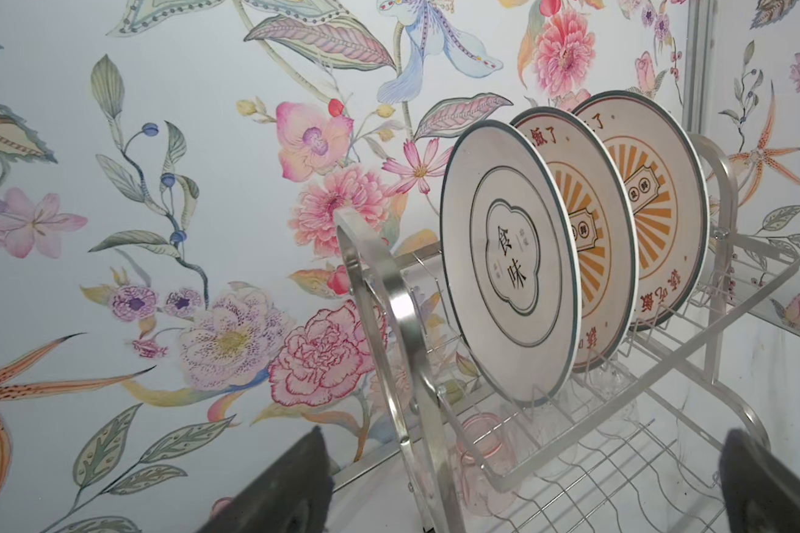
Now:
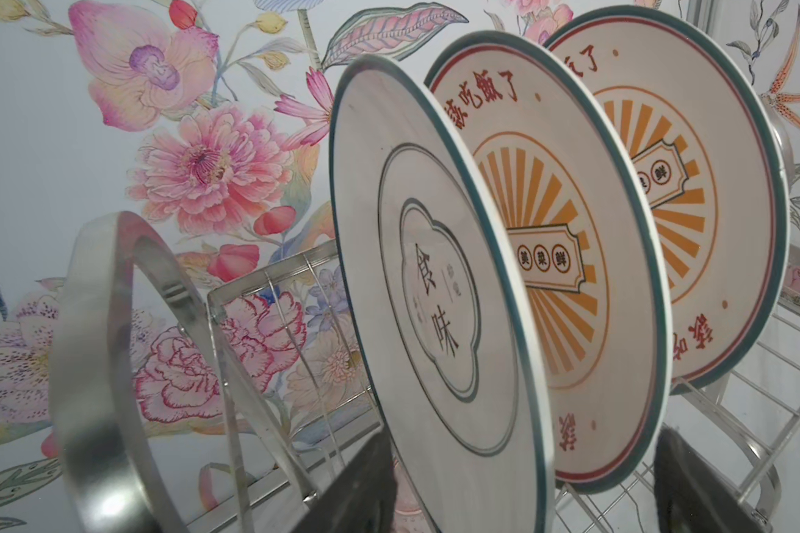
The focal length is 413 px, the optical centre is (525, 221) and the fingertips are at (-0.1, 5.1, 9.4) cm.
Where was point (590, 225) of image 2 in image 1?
[599, 203]
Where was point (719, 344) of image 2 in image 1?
[682, 283]
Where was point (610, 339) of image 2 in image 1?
[612, 272]
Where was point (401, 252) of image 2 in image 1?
[486, 236]
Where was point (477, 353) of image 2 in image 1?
[539, 276]
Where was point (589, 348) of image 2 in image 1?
[601, 280]
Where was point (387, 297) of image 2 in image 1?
[473, 272]
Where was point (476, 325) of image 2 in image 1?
[538, 258]
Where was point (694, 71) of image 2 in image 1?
[658, 125]
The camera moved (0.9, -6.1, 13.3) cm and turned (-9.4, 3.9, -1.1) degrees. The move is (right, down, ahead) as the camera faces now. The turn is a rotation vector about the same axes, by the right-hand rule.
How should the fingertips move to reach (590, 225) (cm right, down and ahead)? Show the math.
Same point in image 1: (599, 203)
Lens distortion: small
Without the rotation = (599, 203) rotated by (9.4, -3.9, 1.1) degrees = (572, 136)
Disparity in y = 136 − 225 = -89 px
Pixels from centre = 136 − 221 = -85 px
Depth = (focal length × move down − pixels from centre × move ahead) ÷ disparity = (413 × (-6.1) − (-85) × 13.3) ÷ (-89) = (-2519.3 − (-1130.5)) ÷ (-89) = -1388.8 ÷ (-89) = 15.6 cm
Right of the camera = (x − centre x) × depth ÷ focal length = (590 − 525) × 15.6 ÷ 413 = 2.5 cm
Down from the camera = (y − centre y) × depth ÷ focal length = (225 − 221) × 15.6 ÷ 413 = 0.2 cm
Offset = (right, down, depth) − fingertips = (2.5, 0.2, 15.6) − (-0.1, 5.1, 9.4) = (2.6, -4.9, 6.2) cm
If I closed now, would that point be between the fingertips? no
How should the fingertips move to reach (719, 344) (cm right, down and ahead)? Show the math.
Same point in image 1: (682, 283)
Lens distortion: small
Without the rotation = (682, 283) rotated by (9.4, -3.9, 1.1) degrees = (648, 217)
Disparity in y = 217 − 344 = -127 px
Pixels from centre = 217 − 221 = -4 px
Depth = (focal length × move down − pixels from centre × move ahead) ÷ disparity = (413 × (-6.1) − (-4) × 13.3) ÷ (-127) = (-2519.3 − (-53.2)) ÷ (-127) = -2466.1 ÷ (-127) = 19.4 cm
Right of the camera ≈ 9.1 cm
Down from the camera ≈ 5.4 cm
Offset = (right, down, depth) − fingertips = (9.1, 5.4, 19.4) − (-0.1, 5.1, 9.4) = (9.2, 0.3, 10.0) cm
If I closed now, would that point be between the fingertips? no
